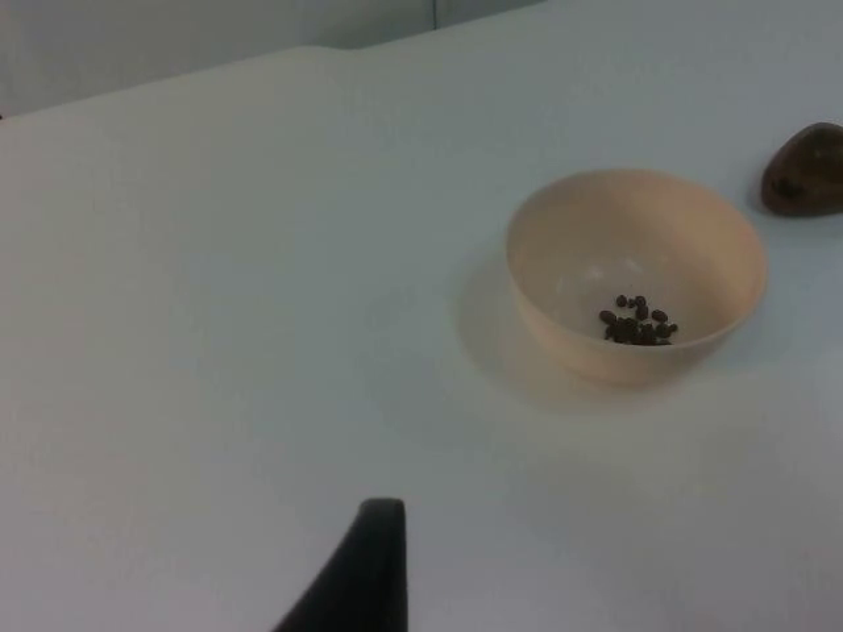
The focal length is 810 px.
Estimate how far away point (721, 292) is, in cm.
49.0
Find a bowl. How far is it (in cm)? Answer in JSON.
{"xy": [598, 236], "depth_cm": 52.3}
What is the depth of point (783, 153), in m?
0.578
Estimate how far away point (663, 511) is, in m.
0.428
